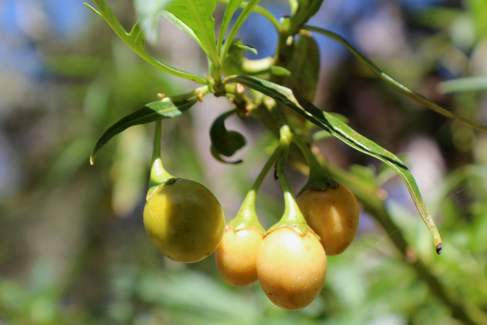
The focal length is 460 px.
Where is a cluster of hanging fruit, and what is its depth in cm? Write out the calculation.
Position in the image: (244, 235)
Endpoints: (143, 211), (351, 240)
Size in the image = √((351 - 143)² + (240 - 211)²) = 210 px
Physical size ≈ 4.7 cm
Depth = focal length × physical size / size in the image = 460 × 4.7 / 210 = 10.3 cm
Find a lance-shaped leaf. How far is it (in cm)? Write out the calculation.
Position in the image: (345, 137)
Endpoints: (238, 75), (440, 238)
Size in the image = √((440 - 238)² + (238 - 75)²) = 260 px
Physical size ≈ 5.7 cm
Depth = focal length × physical size / size in the image = 460 × 5.7 / 260 = 10.1 cm
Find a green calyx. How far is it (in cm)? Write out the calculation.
Position in the image: (289, 200)
Endpoints: (281, 127), (297, 233)
Size in the image = √((297 - 281)² + (233 - 127)²) = 107 px
Physical size ≈ 2.5 cm
Depth = focal length × physical size / size in the image = 460 × 2.5 / 107 = 10.7 cm
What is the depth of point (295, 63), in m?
0.13
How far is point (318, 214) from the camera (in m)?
0.11
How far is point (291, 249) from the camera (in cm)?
10.1
